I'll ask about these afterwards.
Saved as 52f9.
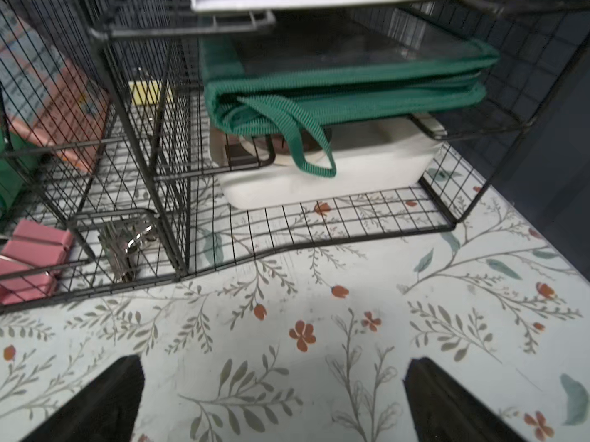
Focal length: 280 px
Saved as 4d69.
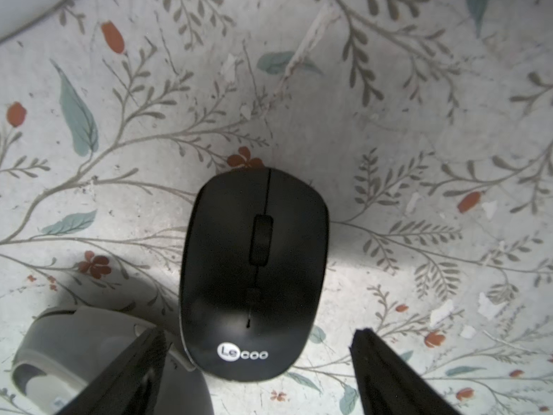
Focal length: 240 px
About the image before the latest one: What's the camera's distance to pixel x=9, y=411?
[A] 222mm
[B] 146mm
[B] 146mm
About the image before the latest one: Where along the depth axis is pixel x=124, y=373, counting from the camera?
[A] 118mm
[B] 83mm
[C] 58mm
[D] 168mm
[B] 83mm
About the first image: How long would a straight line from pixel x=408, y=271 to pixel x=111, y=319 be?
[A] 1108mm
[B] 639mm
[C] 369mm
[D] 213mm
[D] 213mm
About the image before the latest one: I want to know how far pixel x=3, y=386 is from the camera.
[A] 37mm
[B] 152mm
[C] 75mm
[B] 152mm
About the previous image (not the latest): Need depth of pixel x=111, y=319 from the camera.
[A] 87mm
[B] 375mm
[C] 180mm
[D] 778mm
[C] 180mm
